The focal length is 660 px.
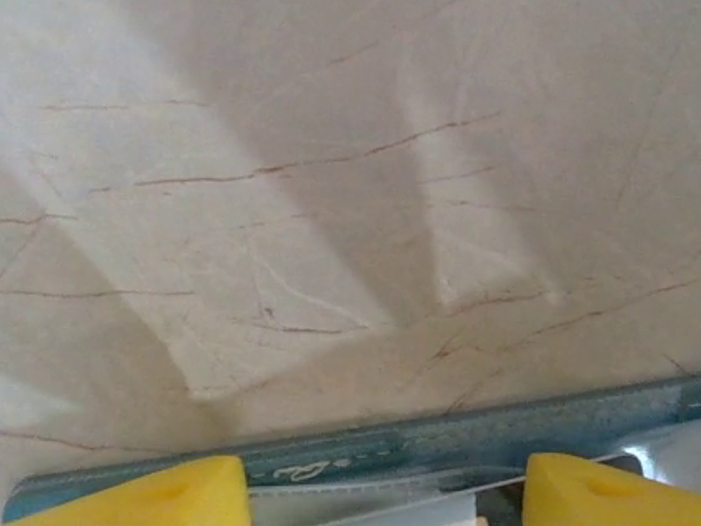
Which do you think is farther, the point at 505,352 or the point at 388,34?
the point at 505,352

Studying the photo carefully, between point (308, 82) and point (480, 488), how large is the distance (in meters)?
0.06

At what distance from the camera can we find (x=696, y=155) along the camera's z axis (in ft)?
0.27

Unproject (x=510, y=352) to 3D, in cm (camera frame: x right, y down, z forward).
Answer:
(2.3, 1.3, 9.4)

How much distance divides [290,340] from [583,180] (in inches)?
1.74

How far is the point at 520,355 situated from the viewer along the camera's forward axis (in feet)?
0.31

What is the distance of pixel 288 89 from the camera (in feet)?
0.25

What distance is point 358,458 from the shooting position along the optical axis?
0.10 m

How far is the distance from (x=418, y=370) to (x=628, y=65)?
0.161 ft

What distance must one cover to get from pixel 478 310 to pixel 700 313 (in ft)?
0.11

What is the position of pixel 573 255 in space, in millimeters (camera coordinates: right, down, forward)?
(30, -1, 88)

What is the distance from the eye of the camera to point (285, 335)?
3.52 inches

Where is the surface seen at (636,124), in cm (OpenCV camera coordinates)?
(3.6, -1.8, 8.0)

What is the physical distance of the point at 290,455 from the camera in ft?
0.31

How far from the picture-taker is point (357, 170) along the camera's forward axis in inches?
3.16

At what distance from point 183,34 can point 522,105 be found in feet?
0.13

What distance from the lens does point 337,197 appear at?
8.1cm

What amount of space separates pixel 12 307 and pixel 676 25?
3.51 inches

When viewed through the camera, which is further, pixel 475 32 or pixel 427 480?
pixel 427 480

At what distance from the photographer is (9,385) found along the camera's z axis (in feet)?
0.29
